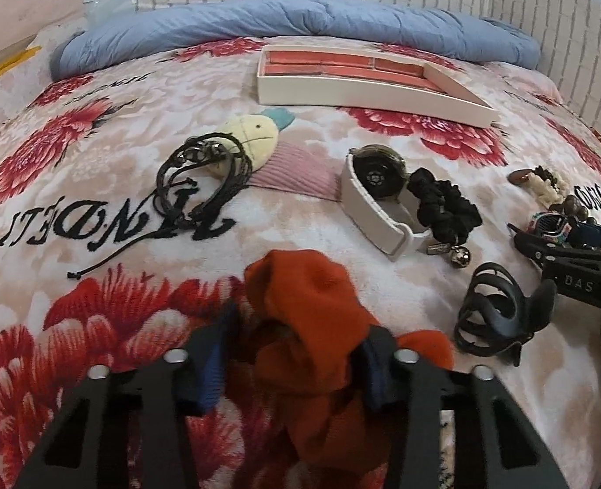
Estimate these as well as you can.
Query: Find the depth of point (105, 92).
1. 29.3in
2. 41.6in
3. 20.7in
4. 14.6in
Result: 4
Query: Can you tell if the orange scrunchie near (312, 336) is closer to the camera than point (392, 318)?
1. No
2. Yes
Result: 2
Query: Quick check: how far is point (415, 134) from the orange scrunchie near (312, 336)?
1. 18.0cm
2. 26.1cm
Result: 2
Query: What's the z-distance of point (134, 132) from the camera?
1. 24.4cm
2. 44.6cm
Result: 1
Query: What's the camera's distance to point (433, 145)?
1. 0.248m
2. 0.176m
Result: 1
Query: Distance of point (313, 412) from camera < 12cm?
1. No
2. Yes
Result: 2
